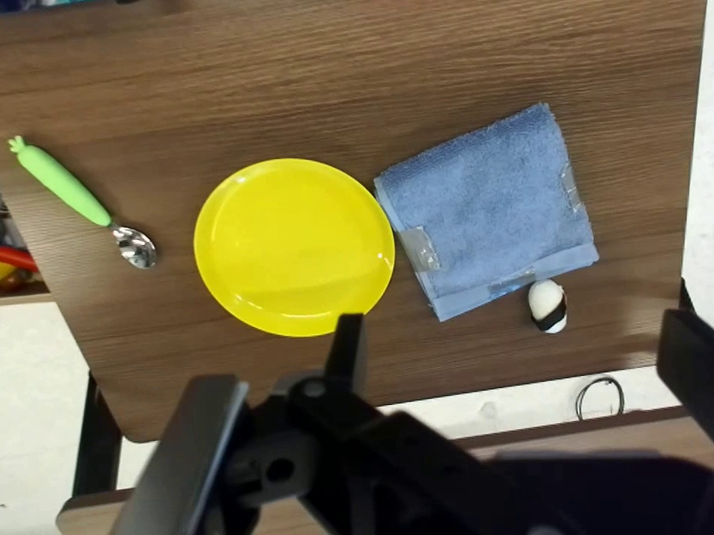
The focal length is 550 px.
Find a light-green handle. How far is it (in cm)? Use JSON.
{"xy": [81, 201], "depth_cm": 47.1}
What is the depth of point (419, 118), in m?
0.48
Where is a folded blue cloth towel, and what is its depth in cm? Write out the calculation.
Position in the image: (491, 201)
Edge pixels: (406, 251), (574, 181)
Size in pixels = √((574 − 406)² + (251 − 181)²) = 182 px
Physical size ≈ 16.8 cm
Depth = focal length × physical size ÷ size in pixels = 550 × 16.8 ÷ 182 = 50.8 cm
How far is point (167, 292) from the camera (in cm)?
53.3
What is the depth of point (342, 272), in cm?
53.6
